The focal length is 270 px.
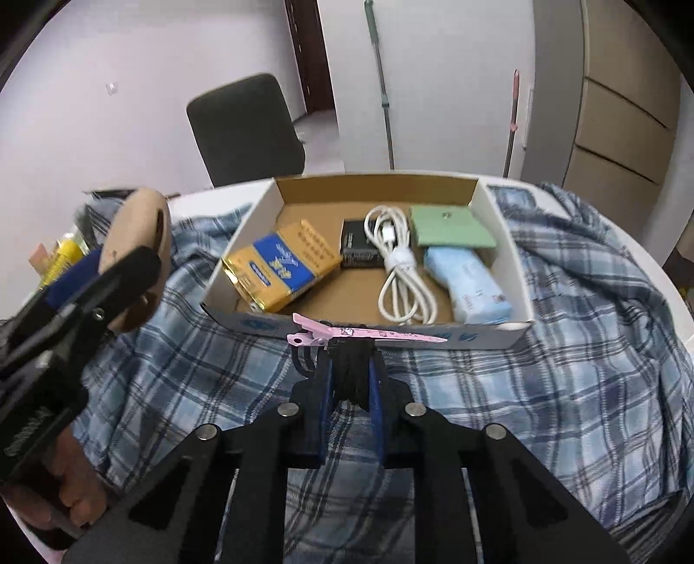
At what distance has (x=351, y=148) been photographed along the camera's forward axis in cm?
125.2

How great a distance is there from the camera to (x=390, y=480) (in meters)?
0.132

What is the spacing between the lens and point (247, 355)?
200 millimetres

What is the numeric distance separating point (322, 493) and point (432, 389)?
10.1 cm

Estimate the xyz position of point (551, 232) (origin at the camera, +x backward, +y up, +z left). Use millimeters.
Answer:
(-215, 60, -218)

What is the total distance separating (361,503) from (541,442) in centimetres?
12.7

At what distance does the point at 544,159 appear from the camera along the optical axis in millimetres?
774

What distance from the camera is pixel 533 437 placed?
12.7 centimetres

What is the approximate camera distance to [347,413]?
163 mm

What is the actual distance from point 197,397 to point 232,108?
0.934m

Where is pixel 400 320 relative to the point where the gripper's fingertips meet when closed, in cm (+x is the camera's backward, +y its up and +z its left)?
(-5.0, 1.5, -3.6)

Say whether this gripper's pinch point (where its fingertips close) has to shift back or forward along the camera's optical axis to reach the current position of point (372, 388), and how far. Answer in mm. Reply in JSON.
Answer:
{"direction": "back", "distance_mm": 29}

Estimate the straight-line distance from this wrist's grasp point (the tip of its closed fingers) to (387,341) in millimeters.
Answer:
61

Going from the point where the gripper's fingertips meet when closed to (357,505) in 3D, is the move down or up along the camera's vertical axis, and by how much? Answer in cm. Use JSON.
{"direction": "down", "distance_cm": 9.4}

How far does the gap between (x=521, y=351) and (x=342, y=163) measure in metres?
2.278

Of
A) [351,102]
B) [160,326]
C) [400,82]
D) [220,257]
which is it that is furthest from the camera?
[351,102]

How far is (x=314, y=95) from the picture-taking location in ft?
10.187

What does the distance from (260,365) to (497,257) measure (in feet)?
0.711

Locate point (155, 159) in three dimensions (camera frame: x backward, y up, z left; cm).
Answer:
(-133.3, 90.2, 131.0)

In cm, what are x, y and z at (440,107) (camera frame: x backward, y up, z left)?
(-96.0, 83.9, -43.7)

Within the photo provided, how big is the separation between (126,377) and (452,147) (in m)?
1.415

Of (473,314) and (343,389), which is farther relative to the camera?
(473,314)

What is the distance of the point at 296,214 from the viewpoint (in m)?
0.304

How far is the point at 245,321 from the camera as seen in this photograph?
0.193m

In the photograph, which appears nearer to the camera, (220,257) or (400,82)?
(220,257)

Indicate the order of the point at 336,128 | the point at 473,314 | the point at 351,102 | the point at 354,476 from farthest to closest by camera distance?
the point at 336,128 > the point at 351,102 > the point at 473,314 > the point at 354,476
